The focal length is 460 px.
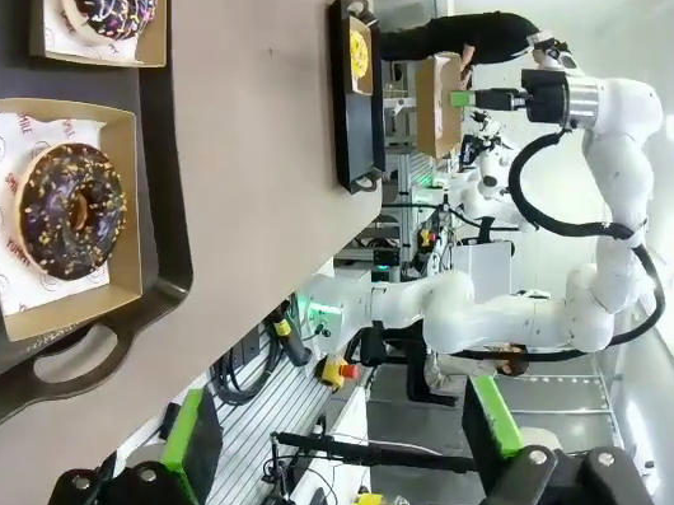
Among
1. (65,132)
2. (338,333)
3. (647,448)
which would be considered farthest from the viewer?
(647,448)

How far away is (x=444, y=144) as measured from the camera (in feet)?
2.148

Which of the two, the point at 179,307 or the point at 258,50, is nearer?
the point at 179,307

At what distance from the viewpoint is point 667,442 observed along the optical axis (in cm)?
268.1

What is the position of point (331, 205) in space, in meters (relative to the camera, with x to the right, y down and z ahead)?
(-0.011, -0.088, 0.858)

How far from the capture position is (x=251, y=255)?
591 millimetres

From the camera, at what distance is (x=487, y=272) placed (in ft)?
9.317

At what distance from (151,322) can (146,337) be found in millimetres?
32

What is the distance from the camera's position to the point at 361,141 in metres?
0.951

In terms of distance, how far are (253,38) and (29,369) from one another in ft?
1.567

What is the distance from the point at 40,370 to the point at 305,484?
0.863 metres

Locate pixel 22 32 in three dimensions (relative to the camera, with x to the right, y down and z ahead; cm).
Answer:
(-22.1, -15.1, 24.2)

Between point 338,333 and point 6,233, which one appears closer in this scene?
point 6,233

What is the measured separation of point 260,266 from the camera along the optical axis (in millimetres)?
612

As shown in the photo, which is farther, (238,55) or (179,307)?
(238,55)

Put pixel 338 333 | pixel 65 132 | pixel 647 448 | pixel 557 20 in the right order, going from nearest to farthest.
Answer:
pixel 65 132
pixel 338 333
pixel 647 448
pixel 557 20

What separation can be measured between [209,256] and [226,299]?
63mm

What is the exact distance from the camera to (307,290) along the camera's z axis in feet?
3.724

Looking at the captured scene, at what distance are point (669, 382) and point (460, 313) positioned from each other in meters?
3.036

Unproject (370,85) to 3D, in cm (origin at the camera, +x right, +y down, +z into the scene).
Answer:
(7.1, -35.6, 94.0)

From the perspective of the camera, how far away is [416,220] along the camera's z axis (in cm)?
273.5

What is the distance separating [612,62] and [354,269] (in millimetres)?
3214

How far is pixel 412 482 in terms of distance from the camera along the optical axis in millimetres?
3289
